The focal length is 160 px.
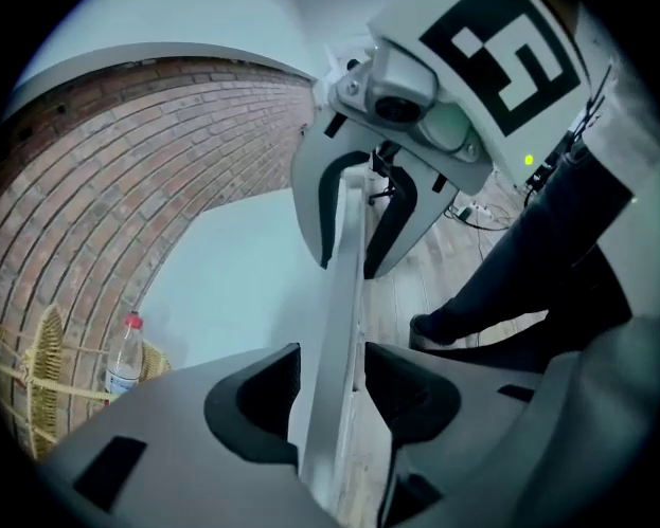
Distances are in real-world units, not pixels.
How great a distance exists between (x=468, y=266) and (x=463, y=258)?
0.068 meters

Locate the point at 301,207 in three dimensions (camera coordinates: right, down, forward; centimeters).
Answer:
(-2.2, -4.4, 12.1)

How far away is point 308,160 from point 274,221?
28.4cm

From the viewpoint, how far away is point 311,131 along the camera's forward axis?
9.4 centimetres

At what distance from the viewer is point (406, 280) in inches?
37.95

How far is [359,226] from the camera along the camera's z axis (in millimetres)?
147

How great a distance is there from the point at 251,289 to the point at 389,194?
1.617 metres

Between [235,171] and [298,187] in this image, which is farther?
[235,171]

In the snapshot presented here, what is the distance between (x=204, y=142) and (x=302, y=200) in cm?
80.5

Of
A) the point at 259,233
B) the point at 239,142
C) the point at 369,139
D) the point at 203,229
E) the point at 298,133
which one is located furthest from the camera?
the point at 298,133

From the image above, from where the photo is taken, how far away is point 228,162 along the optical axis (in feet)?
2.113

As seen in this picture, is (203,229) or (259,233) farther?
(203,229)

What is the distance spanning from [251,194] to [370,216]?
1.005 meters

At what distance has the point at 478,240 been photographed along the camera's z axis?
99.0 centimetres

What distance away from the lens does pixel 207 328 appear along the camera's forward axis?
18.7 cm

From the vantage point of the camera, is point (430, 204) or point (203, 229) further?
point (203, 229)

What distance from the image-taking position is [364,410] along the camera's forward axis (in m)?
0.597

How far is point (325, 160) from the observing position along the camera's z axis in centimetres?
10.2

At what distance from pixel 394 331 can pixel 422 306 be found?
22.7 cm

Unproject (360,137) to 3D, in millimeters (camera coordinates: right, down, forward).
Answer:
(21, -87, 92)

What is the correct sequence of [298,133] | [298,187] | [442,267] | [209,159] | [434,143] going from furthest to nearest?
[298,133] > [442,267] > [209,159] > [298,187] > [434,143]

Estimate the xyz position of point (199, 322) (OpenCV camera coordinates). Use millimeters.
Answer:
(-197, 87, 196)

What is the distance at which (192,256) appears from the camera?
35.4cm
